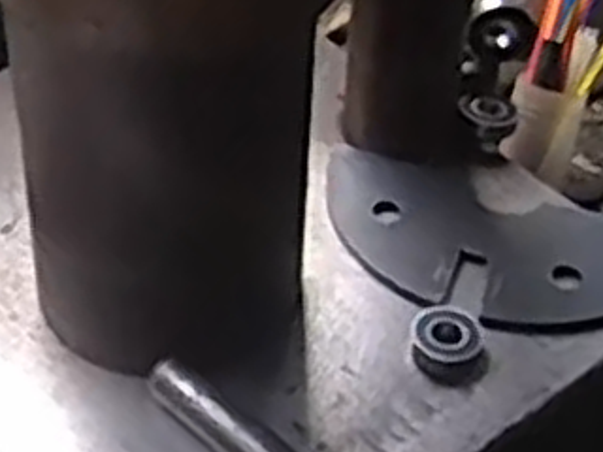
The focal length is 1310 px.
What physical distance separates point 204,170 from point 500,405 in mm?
176

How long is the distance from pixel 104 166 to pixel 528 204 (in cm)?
26.1

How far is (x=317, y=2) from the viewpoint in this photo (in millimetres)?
536

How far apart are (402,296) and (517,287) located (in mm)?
59

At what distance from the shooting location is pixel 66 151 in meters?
0.55

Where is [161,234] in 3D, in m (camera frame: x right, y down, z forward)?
(-0.062, 0.004, 0.574)

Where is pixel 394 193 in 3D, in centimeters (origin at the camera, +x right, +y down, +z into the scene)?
(5.0, -1.8, 70.8)

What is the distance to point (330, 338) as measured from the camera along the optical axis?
2.080 ft

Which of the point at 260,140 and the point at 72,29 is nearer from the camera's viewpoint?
the point at 72,29

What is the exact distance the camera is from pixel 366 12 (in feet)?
2.29

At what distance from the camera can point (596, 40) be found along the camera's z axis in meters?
0.80

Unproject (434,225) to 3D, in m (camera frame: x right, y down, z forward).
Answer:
(0.070, -0.001, 0.692)

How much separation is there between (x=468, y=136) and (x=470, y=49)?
5.3 centimetres

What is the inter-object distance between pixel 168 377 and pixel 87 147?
0.11 m

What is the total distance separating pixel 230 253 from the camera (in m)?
0.59

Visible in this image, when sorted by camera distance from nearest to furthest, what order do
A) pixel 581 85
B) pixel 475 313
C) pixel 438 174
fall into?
pixel 475 313
pixel 438 174
pixel 581 85

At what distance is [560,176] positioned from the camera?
0.81 metres

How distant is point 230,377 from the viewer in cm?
60.5

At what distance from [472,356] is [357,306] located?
6.2 centimetres

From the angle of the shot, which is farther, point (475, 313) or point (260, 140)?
point (475, 313)

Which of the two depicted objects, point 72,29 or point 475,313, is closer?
point 72,29

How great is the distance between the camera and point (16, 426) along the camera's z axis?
0.59 meters

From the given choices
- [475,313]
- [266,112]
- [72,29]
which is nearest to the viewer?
[72,29]
